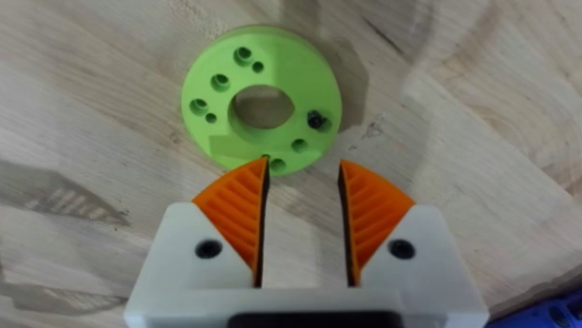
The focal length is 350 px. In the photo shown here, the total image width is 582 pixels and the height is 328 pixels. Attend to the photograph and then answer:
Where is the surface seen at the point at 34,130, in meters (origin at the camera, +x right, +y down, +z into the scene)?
(-0.160, -0.021, 0.219)

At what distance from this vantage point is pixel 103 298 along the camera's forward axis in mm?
324

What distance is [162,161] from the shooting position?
0.234 meters

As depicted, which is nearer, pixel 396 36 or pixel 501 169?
pixel 396 36

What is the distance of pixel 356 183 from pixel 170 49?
0.123 metres

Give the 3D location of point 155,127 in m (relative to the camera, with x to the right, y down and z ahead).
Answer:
(-0.085, -0.023, 0.218)

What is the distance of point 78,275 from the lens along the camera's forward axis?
0.999 feet

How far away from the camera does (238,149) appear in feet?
0.672

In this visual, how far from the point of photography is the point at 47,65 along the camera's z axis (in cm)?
19.4

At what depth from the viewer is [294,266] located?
11.80 inches

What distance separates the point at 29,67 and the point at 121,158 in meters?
0.070

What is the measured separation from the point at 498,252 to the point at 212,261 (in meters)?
0.265

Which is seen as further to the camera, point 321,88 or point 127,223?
point 127,223

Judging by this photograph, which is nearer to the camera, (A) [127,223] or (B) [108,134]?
(B) [108,134]

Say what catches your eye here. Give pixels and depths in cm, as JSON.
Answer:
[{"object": "holder", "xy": [227, 82], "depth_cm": 18.6}, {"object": "small dark screw", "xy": [316, 117], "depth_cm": 19.0}]

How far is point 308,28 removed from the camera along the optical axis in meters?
0.183

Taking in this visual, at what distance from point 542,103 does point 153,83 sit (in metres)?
0.234

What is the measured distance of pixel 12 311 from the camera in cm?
33.5
